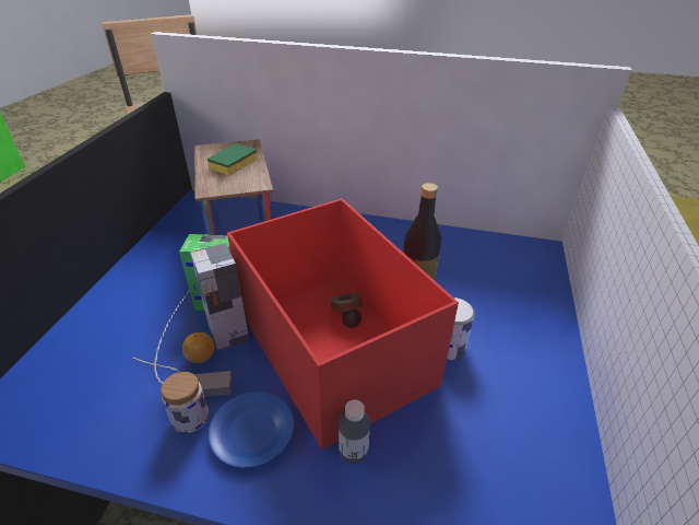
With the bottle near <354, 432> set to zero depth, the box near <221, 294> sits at 161 mm.
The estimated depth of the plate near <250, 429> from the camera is 830 mm.
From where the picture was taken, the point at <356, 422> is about 730 mm away.
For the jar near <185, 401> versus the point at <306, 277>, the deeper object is the point at <306, 277>.
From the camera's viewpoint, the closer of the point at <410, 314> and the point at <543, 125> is the point at <410, 314>.
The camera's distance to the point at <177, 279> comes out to 1148 mm.
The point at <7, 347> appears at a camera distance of 918 mm.
